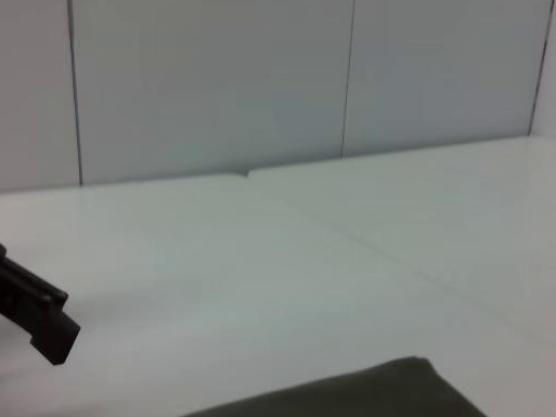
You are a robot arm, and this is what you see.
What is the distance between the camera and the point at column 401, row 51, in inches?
around 38.1 in
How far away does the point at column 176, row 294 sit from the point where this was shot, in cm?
around 50.0 cm
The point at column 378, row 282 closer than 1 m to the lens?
yes
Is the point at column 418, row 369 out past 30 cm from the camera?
yes
